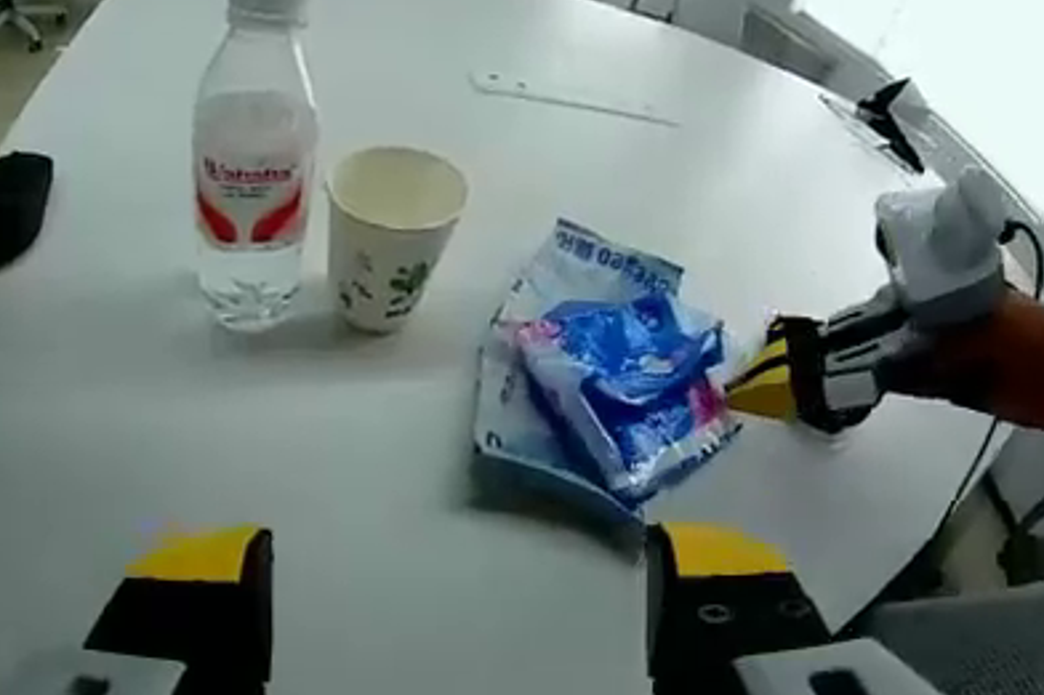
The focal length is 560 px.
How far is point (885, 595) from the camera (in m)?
0.249
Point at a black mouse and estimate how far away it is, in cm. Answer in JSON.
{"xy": [3, 201], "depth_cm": 25.6}
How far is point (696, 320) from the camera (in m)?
0.366
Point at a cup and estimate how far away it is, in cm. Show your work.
Location: (400, 195)
Edges: (341, 315), (416, 150)
Size in pixels = sqrt((416 - 341)^2 + (315 - 150)^2) = 181 px
True size ≈ 9.6 cm
Distance from the camera = focal length * true size / size in pixels = 560 * 9.6 / 181 = 29.7 cm
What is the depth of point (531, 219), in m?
0.425
